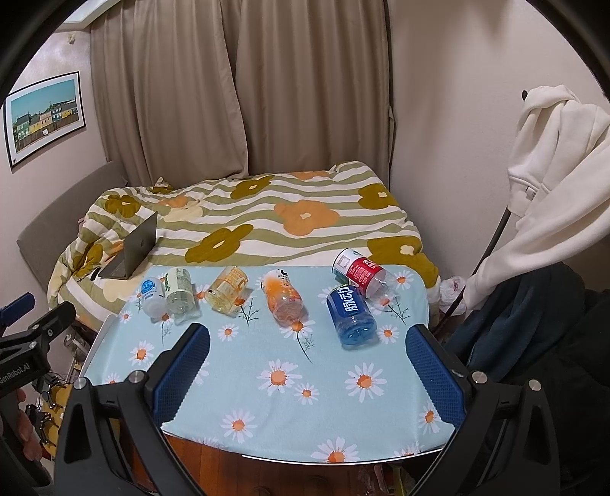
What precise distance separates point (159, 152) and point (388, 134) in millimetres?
1691

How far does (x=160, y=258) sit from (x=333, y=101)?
1.414 meters

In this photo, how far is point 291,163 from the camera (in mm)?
1574

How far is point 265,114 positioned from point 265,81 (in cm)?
24.4

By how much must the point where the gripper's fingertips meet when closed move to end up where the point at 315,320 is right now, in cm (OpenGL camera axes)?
(1.6, -7.4, -29.1)

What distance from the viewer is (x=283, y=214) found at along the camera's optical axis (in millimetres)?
1038

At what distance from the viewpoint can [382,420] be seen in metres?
0.266

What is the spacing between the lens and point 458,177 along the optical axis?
73.3cm

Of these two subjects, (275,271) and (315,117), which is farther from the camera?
(315,117)

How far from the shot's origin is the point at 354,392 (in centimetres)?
30.9

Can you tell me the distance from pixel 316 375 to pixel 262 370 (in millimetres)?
88

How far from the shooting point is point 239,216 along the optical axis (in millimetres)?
1072

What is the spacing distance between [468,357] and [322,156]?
1.576 m

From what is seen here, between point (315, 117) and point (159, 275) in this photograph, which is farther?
point (315, 117)

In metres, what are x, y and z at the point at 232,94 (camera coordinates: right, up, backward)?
(-0.448, 1.009, -1.119)

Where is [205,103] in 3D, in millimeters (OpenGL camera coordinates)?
(-650, 1012, -1173)

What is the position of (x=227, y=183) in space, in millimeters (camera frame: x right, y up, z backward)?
(-518, 501, -1427)

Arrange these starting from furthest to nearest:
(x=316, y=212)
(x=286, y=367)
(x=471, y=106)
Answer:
(x=316, y=212) → (x=471, y=106) → (x=286, y=367)

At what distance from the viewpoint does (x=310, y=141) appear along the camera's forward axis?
1.478 m

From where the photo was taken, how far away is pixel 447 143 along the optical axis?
0.760 meters

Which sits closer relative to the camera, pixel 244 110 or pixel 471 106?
pixel 471 106

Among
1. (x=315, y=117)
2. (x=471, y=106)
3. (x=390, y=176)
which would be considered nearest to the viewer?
(x=471, y=106)

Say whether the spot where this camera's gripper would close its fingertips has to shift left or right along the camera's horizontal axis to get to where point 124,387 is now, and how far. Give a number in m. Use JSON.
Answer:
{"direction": "left", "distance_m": 0.066}

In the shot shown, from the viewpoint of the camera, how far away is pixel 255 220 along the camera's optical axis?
0.989 m

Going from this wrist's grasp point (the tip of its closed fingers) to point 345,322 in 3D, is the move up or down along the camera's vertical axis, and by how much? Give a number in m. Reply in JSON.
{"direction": "down", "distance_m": 0.060}

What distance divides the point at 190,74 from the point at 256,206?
1.090m

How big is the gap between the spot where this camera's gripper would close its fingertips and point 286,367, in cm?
26.1
